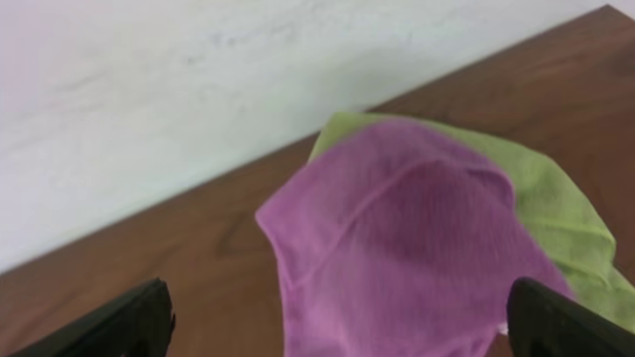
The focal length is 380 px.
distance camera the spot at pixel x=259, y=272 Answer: Its depth is about 378 millimetres.
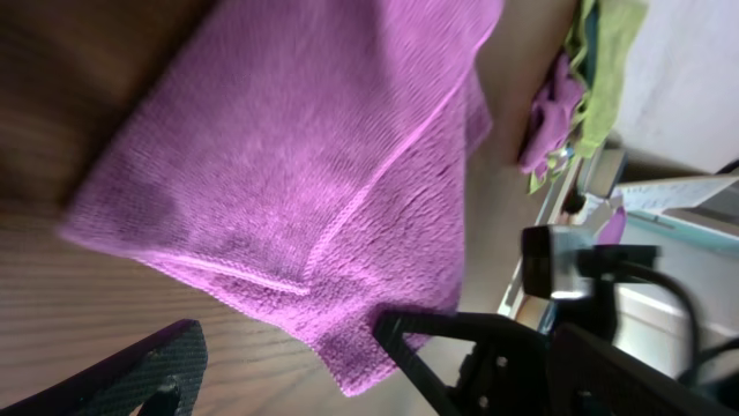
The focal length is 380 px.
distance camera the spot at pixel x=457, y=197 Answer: Its depth is about 182 millimetres.
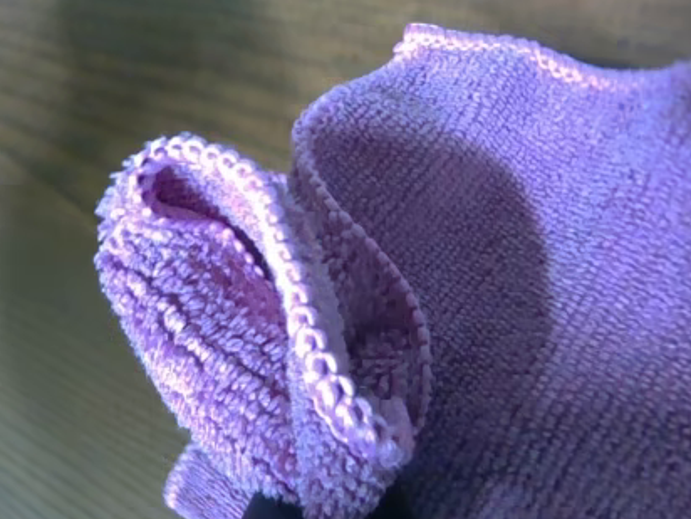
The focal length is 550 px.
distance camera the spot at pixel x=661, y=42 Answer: Its depth is about 147 millimetres.
